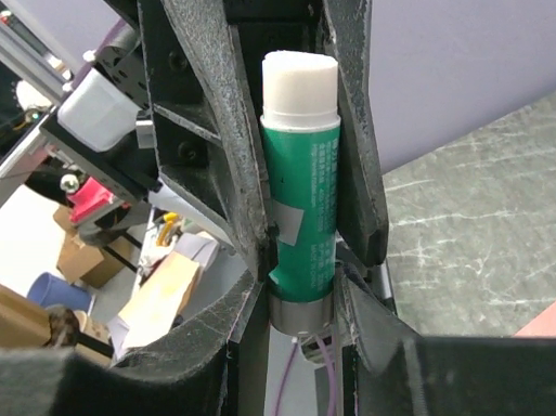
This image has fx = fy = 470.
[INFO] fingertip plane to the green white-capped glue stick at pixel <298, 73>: 0.9 centimeters
